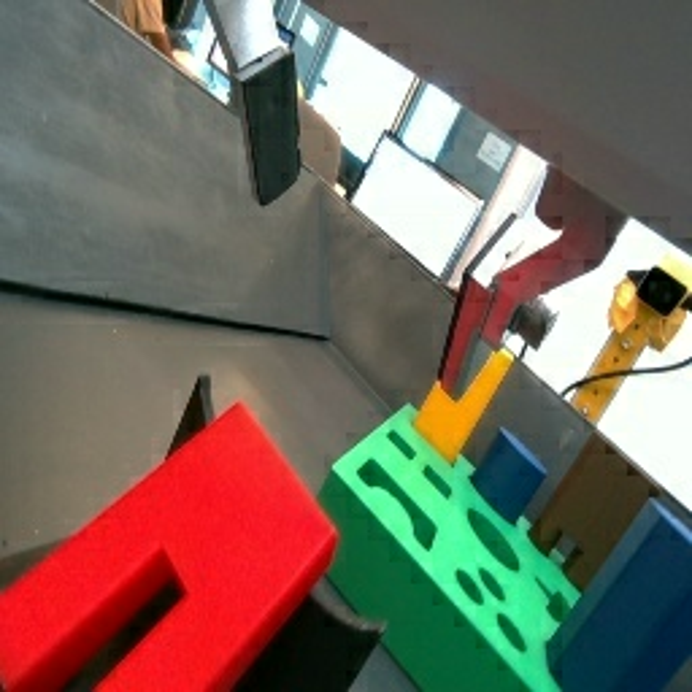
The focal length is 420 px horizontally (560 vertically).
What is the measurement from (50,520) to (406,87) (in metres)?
4.419

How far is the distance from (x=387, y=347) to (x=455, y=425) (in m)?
0.206

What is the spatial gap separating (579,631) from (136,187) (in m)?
0.427

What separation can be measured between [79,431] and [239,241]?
28.7cm

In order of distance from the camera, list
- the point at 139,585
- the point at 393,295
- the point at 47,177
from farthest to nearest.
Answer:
the point at 393,295 > the point at 47,177 > the point at 139,585

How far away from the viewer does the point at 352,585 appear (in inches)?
10.80

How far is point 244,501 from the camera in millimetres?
162

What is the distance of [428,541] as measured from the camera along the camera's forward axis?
0.307 metres

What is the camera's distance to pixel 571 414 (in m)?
0.514

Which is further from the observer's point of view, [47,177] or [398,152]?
[398,152]

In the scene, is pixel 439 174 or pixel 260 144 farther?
pixel 439 174

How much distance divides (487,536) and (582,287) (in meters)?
2.511

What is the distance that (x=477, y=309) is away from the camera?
0.112 metres

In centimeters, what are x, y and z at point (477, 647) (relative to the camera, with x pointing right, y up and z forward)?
(8.2, -13.3, 24.6)

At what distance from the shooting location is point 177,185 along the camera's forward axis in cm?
42.4

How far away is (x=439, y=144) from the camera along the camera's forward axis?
158.61 inches

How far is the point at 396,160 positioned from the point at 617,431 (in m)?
1.809

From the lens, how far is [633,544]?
24.6 centimetres

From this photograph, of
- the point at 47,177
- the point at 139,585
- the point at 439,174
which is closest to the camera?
the point at 139,585

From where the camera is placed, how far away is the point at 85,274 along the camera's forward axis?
32.8 centimetres

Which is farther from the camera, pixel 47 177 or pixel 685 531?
pixel 47 177

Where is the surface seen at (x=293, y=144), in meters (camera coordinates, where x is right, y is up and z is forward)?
(-0.017, 0.057, 0.158)

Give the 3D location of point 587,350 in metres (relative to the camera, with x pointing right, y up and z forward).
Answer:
(1.484, -0.018, 2.486)
